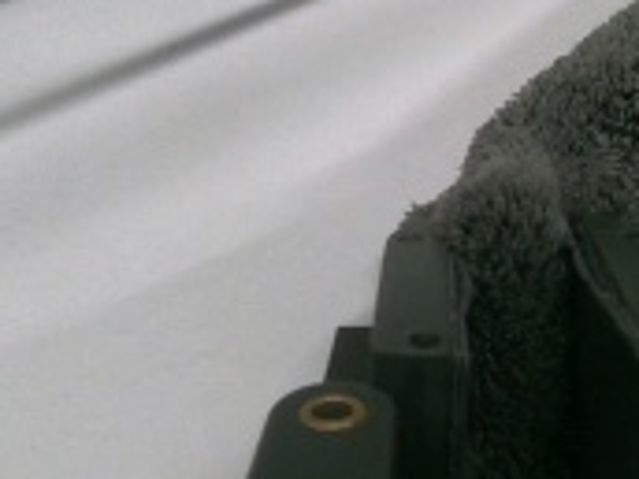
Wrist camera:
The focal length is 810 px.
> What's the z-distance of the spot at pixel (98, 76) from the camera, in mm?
126 mm.
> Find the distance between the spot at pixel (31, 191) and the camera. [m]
0.119 m.
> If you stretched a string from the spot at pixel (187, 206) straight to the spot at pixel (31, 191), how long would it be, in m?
0.021 m.
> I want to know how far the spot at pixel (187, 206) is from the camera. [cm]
11.9 cm.
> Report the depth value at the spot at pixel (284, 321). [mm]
114 mm.
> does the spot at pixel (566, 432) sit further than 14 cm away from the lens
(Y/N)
N.
